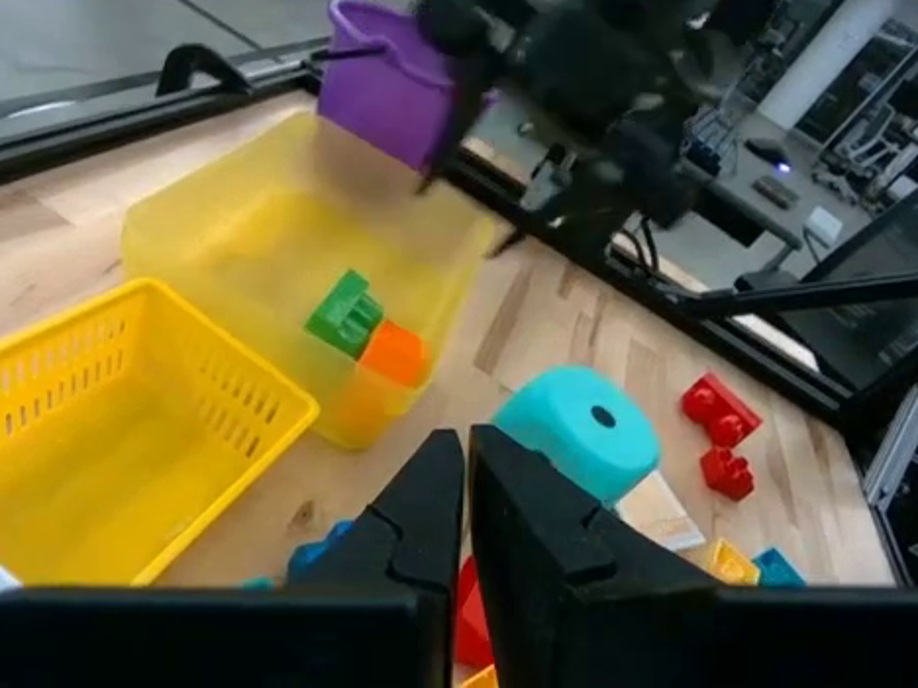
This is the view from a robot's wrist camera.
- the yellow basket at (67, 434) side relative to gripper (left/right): left
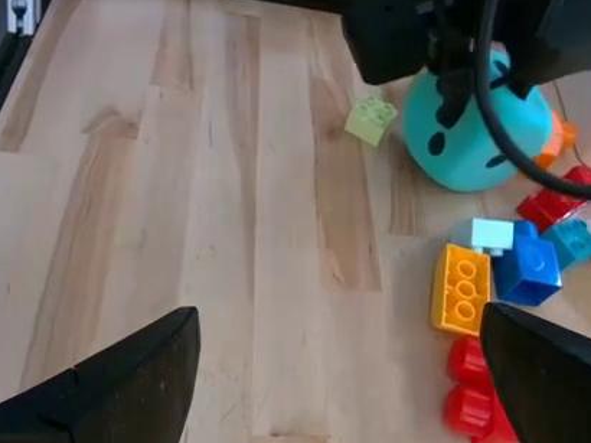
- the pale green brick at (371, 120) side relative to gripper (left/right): right
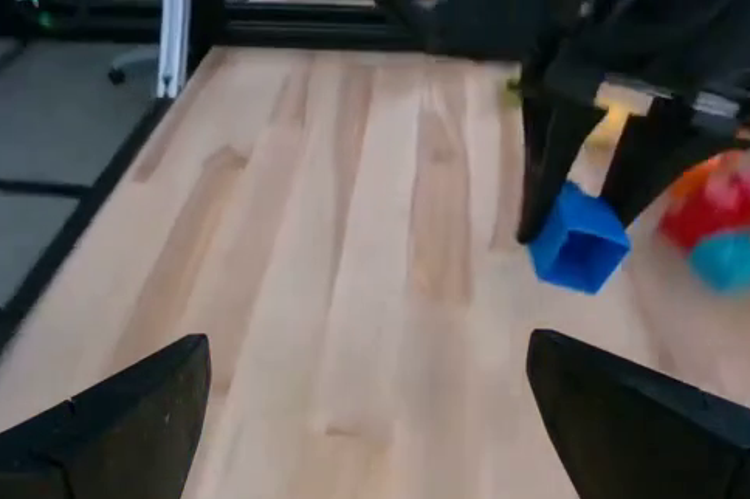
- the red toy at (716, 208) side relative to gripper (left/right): right
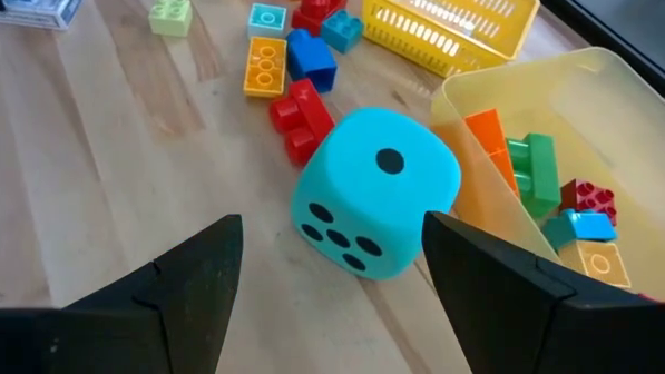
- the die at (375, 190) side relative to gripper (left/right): right
